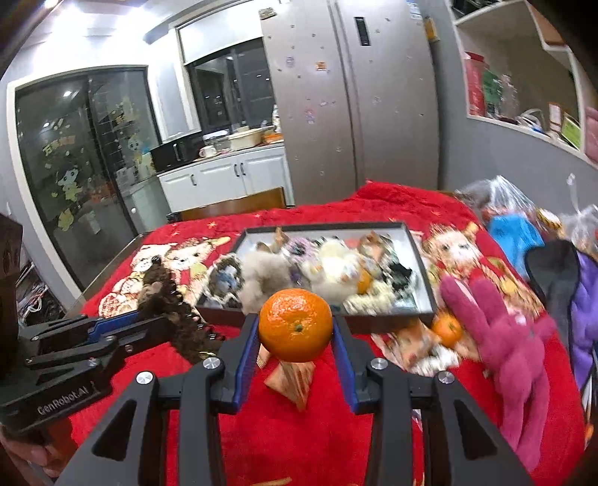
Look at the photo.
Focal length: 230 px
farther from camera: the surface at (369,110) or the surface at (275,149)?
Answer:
The surface at (275,149).
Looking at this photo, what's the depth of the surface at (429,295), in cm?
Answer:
Approximately 24.4cm.
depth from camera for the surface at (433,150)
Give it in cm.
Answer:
Approximately 100.4cm.
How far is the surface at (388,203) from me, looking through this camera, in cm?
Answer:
Approximately 50.2cm.
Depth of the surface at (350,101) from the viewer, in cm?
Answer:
Approximately 95.5cm.
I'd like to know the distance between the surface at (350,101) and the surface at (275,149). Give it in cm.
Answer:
Approximately 74.5cm.
